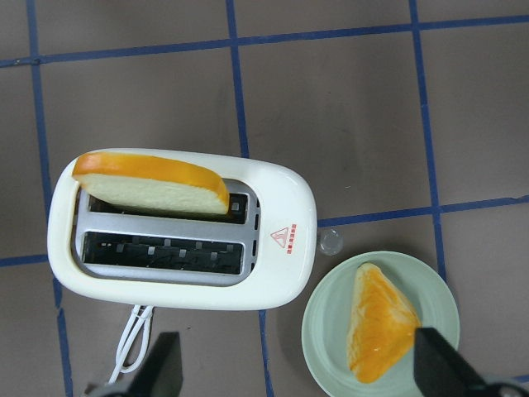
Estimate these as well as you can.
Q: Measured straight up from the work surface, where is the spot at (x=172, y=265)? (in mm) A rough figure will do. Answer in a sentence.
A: It's 148 mm up.
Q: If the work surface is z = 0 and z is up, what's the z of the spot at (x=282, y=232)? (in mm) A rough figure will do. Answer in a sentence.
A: It's 167 mm up.
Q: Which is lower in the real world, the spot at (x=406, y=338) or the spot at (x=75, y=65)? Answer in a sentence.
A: It's the spot at (x=75, y=65).
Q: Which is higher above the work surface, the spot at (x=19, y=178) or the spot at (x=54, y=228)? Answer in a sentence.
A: The spot at (x=54, y=228) is higher.
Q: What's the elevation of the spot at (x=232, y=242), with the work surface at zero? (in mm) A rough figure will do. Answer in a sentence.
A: Its height is 162 mm.
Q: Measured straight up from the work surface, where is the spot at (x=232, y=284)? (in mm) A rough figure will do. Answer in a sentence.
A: Its height is 165 mm.
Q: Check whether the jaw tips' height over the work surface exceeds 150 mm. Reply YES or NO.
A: YES
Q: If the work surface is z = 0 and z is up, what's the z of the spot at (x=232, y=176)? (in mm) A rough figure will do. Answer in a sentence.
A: Its height is 164 mm.
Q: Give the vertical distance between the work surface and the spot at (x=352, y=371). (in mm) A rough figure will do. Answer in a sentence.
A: Its height is 27 mm.
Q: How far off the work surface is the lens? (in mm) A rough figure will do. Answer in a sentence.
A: It's 488 mm up.
